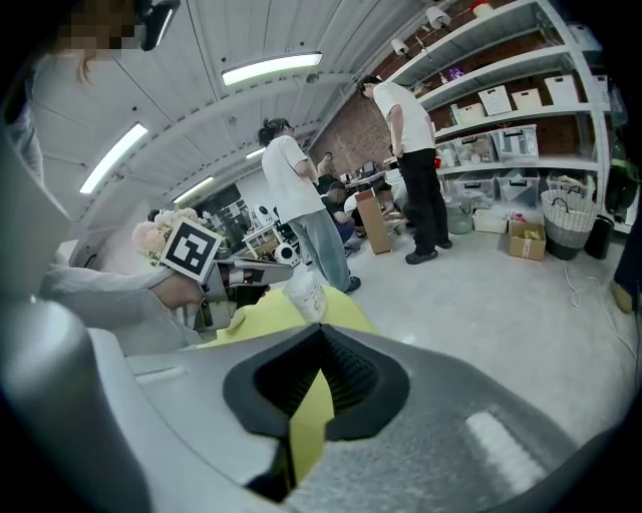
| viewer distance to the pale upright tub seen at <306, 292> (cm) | 25.1 |
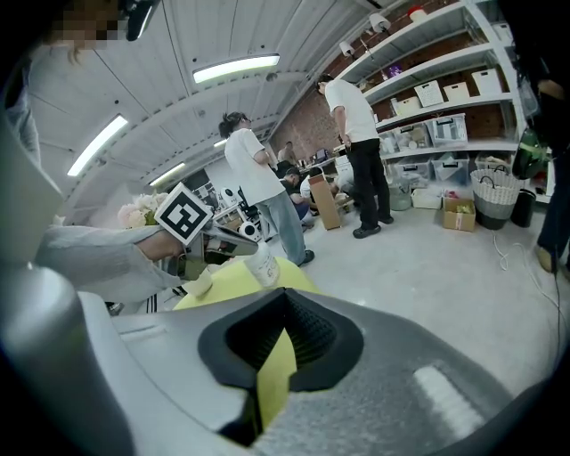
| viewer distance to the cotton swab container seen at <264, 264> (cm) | 27.5 |
